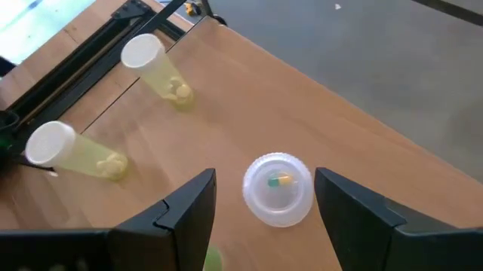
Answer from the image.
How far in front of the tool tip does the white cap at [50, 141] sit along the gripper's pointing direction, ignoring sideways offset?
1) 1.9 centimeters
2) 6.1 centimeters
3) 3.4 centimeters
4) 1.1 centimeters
3

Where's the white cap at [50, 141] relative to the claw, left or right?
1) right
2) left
2

